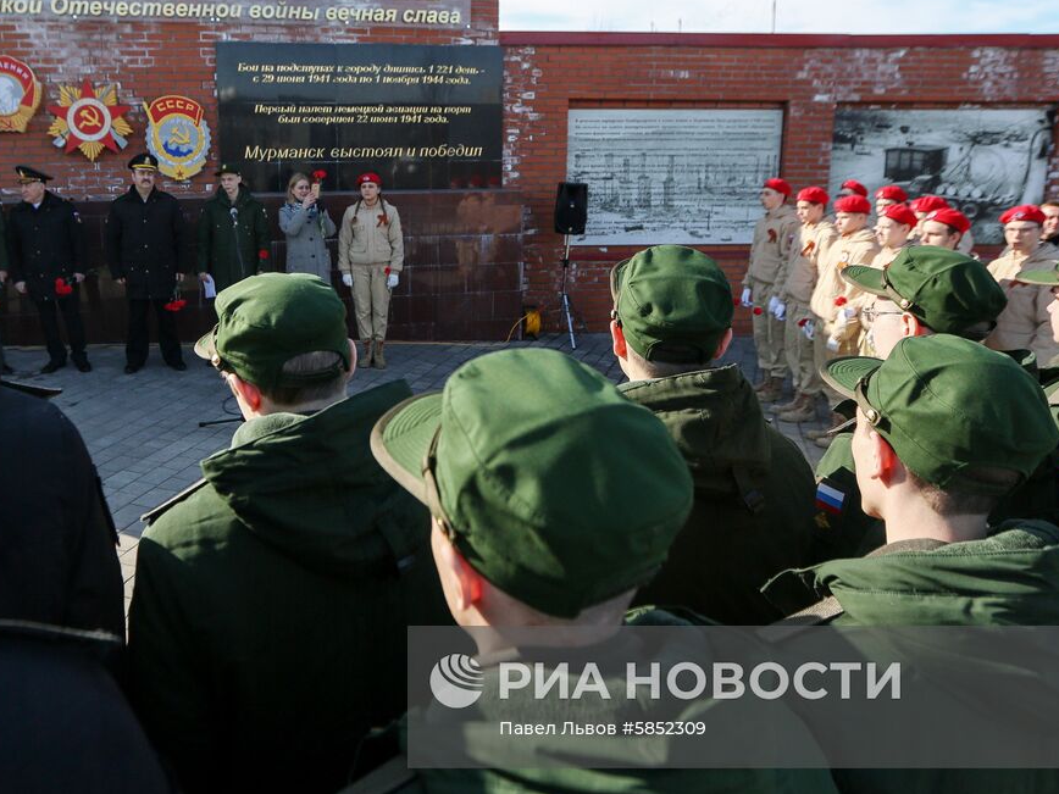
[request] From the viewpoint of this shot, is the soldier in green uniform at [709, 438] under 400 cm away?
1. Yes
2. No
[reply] 1. Yes
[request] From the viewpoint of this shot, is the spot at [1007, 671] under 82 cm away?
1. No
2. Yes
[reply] 1. No
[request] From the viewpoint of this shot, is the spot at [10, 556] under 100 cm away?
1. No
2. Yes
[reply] 1. No
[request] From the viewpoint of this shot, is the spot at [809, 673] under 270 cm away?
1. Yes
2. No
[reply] 1. Yes
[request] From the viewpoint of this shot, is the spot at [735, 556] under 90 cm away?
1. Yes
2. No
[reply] 2. No
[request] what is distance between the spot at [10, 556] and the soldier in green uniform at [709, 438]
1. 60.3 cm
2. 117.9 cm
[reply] 2. 117.9 cm
